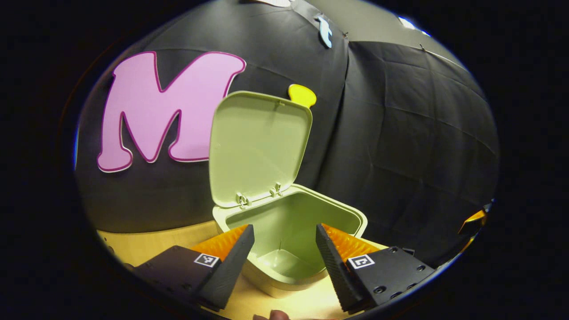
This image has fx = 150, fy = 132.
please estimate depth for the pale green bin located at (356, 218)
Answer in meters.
0.218

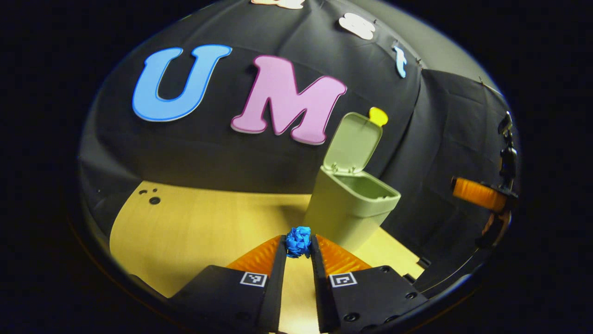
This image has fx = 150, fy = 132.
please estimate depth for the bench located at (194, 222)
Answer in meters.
0.369

